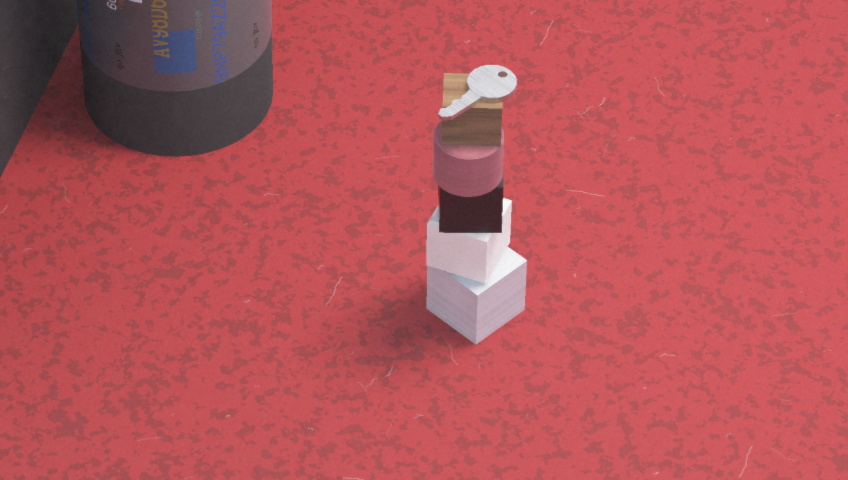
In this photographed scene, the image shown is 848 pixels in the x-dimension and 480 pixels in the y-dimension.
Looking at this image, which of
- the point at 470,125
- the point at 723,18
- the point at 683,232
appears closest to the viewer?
the point at 470,125

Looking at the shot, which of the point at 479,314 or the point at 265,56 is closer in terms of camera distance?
the point at 479,314

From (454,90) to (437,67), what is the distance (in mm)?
205

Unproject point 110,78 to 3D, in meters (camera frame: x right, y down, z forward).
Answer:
(-0.141, -0.073, 1.474)

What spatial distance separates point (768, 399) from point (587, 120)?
188 mm

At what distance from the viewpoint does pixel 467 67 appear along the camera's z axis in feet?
5.057

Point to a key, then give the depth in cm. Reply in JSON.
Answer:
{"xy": [483, 90], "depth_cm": 133.3}

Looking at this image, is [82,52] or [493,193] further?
[82,52]

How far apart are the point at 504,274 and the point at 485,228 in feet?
0.104

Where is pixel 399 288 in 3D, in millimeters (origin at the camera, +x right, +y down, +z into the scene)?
(-11, 21, 1437)

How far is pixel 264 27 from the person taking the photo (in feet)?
4.852

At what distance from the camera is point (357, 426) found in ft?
4.522

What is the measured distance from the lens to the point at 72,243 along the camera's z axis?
1454mm

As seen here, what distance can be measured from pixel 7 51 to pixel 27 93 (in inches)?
1.76

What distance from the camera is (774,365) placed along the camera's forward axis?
4.614 feet

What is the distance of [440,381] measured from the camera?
1.397m

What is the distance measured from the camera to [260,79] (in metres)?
1.494

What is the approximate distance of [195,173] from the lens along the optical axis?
1487 millimetres

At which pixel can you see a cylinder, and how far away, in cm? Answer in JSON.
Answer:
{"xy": [466, 166], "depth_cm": 134.3}
